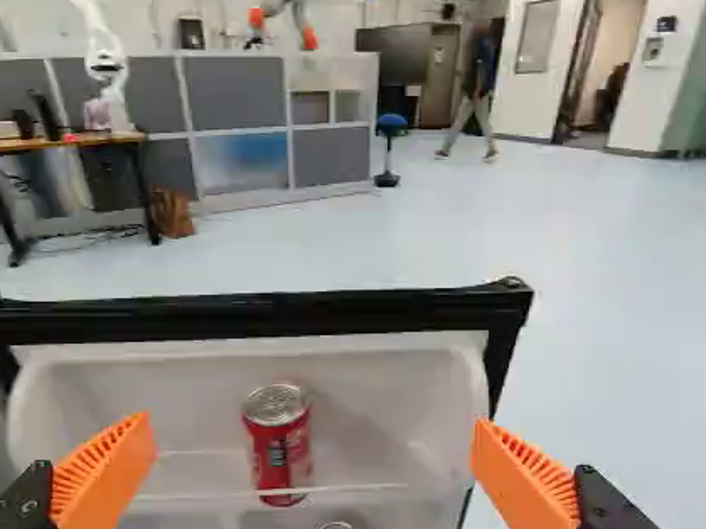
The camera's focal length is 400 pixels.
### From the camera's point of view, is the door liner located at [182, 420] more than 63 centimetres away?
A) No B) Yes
A

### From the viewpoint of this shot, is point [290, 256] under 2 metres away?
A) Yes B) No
B

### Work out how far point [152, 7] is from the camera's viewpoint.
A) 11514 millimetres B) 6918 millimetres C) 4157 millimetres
B

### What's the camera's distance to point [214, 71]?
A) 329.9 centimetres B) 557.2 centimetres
A

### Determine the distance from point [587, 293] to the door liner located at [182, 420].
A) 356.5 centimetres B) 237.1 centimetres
B

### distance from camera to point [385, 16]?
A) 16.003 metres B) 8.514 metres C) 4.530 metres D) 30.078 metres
B

